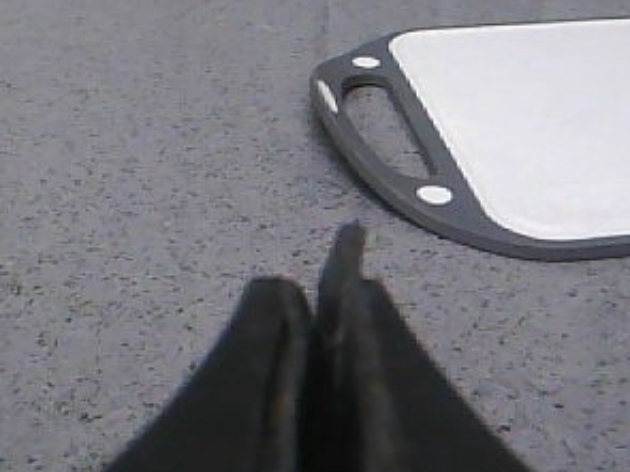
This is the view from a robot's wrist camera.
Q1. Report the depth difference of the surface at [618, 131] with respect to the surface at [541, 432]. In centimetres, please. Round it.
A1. Roughly 17cm

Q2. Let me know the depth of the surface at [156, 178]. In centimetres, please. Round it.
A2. Roughly 49cm

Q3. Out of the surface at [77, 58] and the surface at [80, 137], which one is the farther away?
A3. The surface at [77, 58]

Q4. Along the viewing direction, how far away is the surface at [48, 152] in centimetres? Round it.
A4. Roughly 52cm

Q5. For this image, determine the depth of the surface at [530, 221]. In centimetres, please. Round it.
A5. Roughly 45cm

